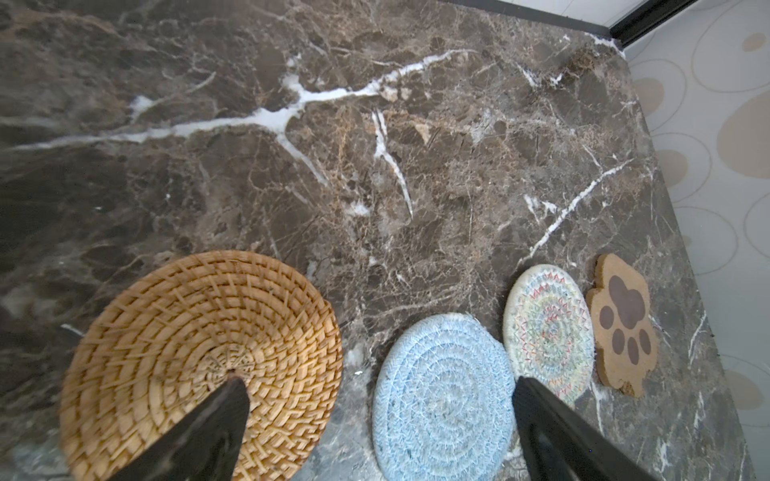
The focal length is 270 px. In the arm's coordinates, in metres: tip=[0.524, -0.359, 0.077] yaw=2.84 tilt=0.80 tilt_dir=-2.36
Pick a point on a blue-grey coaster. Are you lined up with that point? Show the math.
Blue-grey coaster: at (442, 409)
Spot straight below the gripper: (334, 366)
Offset right in the image ≈ 0.069 m
Offset up in the image ≈ -0.029 m
Image right, in the arm's axes = (cos(yaw), sin(yaw)) = (cos(2.84), sin(2.84)) = (-0.955, 0.297)
Image up, in the arm's axes = (-sin(yaw), cos(yaw)) = (-0.297, -0.955)
Move = offset right * image right + offset up * image up = 0.069 * (-0.955, 0.297) + (-0.029) * (-0.297, -0.955) = (-0.057, 0.048) m
Goal = tip + move = (0.524, -0.359) + (-0.057, 0.048) = (0.467, -0.311) m
Length of the move = sqrt((-0.057)^2 + 0.048^2) = 0.075 m
Lined up (within 0.02 m)? 0.075 >= 0.02, so no
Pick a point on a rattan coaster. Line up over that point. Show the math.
Rattan coaster: at (225, 311)
Spot straight below the gripper: (334, 366)
Offset right in the image ≈ -0.052 m
Offset up in the image ≈ 0.027 m
Image right, in the arm's axes = (cos(yaw), sin(yaw)) = (cos(2.84), sin(2.84)) = (-0.955, 0.297)
Image up, in the arm's axes = (-sin(yaw), cos(yaw)) = (-0.297, -0.955)
Move = offset right * image right + offset up * image up = -0.052 * (-0.955, 0.297) + 0.027 * (-0.297, -0.955) = (0.042, -0.041) m
Goal = tip + move = (0.524, -0.359) + (0.042, -0.041) = (0.566, -0.400) m
Length of the move = sqrt(0.042^2 + (-0.041)^2) = 0.059 m
Already lined up (within 0.02 m)? 0.059 >= 0.02, so no
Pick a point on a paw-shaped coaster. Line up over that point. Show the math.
Paw-shaped coaster: at (619, 299)
Spot straight below the gripper: (334, 366)
Offset right in the image ≈ 0.288 m
Offset up in the image ≈ 0.034 m
Image right, in the arm's axes = (cos(yaw), sin(yaw)) = (cos(2.84), sin(2.84)) = (-0.955, 0.297)
Image up, in the arm's axes = (-sin(yaw), cos(yaw)) = (-0.297, -0.955)
Move = offset right * image right + offset up * image up = 0.288 * (-0.955, 0.297) + 0.034 * (-0.297, -0.955) = (-0.285, 0.053) m
Goal = tip + move = (0.524, -0.359) + (-0.285, 0.053) = (0.239, -0.306) m
Length of the move = sqrt((-0.285)^2 + 0.053^2) = 0.290 m
Already lined up (within 0.02 m)? 0.290 >= 0.02, so no
